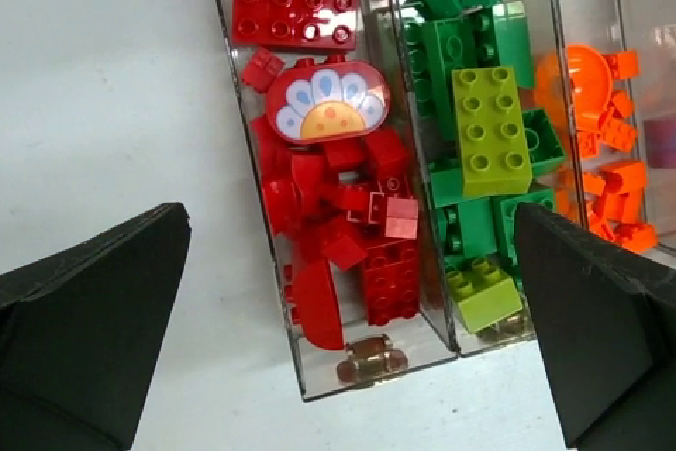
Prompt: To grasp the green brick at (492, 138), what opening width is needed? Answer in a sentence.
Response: The green brick at (492, 138) is approximately 0.032 m in width.

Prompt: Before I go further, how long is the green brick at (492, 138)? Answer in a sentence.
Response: End to end, the green brick at (492, 138) spans about 0.065 m.

